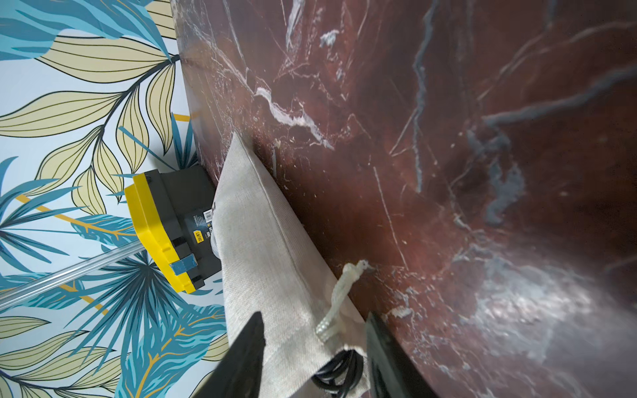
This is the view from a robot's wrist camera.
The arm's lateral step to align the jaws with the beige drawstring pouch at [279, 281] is 1 inch to the left.
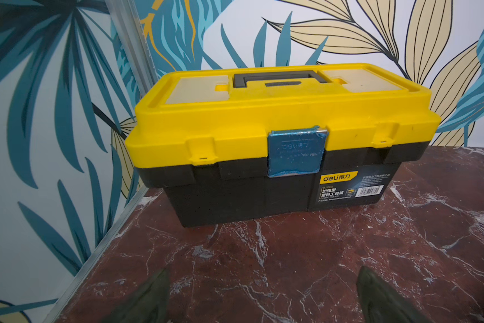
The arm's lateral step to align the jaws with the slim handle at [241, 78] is 1 inch to the left.
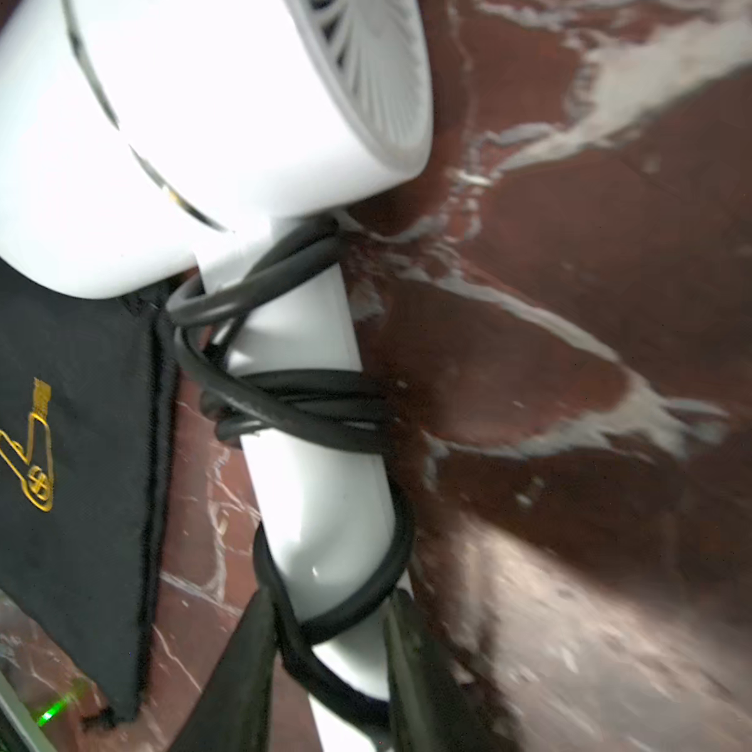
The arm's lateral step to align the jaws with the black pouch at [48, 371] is 6 inches to the left.
